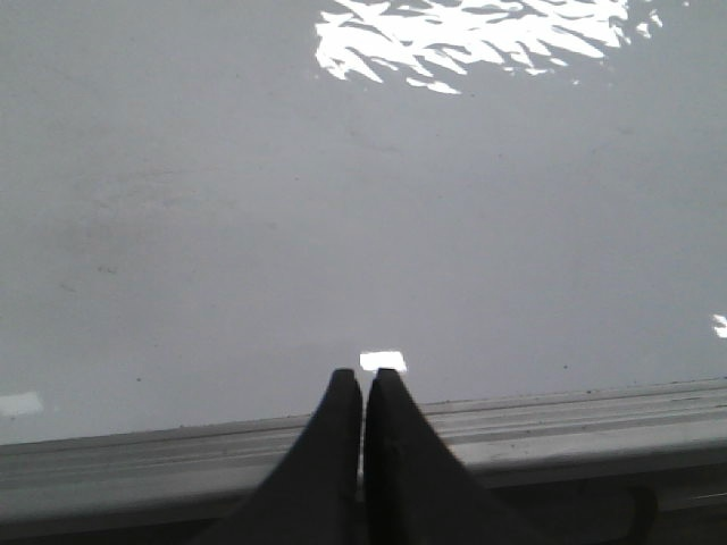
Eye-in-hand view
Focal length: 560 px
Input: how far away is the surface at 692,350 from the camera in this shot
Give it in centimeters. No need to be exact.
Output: 21 centimeters
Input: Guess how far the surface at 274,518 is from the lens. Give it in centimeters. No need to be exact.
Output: 6 centimeters
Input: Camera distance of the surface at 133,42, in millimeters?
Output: 217 millimeters
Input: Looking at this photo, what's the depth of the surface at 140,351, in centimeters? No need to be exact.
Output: 19 centimeters
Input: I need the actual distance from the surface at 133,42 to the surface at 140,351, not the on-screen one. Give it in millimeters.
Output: 118 millimeters
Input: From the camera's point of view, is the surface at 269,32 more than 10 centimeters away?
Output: yes
